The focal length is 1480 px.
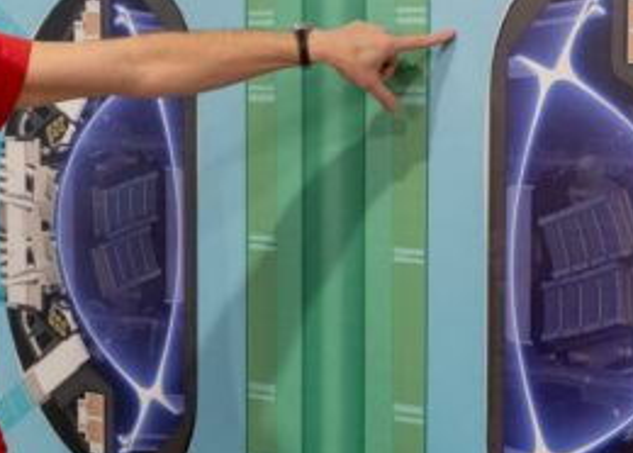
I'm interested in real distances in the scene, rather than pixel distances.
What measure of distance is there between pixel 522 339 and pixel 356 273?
0.23 meters

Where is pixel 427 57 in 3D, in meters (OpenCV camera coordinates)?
(0.13, -0.20, 1.71)

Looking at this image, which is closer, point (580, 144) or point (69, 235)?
point (580, 144)

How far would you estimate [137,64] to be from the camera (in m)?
1.70

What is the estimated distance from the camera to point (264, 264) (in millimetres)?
1875

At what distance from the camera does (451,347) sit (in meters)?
1.73

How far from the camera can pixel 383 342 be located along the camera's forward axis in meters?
1.78

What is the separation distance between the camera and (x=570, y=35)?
162 centimetres

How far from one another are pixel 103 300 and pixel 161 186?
0.63 ft

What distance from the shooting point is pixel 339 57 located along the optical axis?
1.68 metres

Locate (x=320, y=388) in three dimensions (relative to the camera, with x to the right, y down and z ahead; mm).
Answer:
(4, 201, 1850)

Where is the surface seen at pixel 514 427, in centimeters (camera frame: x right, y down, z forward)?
(22, 23, 170)

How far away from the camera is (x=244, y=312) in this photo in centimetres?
190

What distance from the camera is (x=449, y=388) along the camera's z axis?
1.74 meters

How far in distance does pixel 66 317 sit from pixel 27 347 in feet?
0.31

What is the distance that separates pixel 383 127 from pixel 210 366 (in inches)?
16.4

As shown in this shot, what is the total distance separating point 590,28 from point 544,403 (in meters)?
0.42

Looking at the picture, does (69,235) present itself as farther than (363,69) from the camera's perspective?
Yes

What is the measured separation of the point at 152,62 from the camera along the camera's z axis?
1700mm

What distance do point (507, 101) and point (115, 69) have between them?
0.45m

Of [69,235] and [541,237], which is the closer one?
[541,237]
